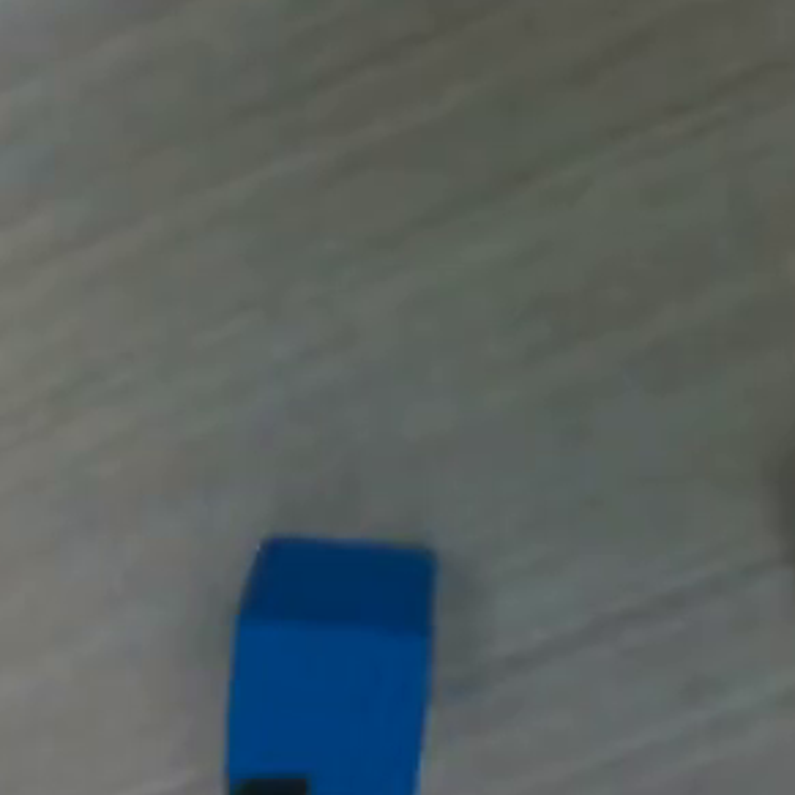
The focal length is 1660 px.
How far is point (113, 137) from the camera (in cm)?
22.5
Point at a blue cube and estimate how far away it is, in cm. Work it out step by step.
Pixel: (329, 689)
Edge pixels: (236, 659), (427, 678)
Size in pixels = √((427 − 236)² + (678 − 659)²) = 192 px
Real size ≈ 2.5 cm
Depth = focal length × real size / size in pixels = 1660 × 2.5 / 192 = 21.6 cm
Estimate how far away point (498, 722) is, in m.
0.247
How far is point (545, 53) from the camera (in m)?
0.221
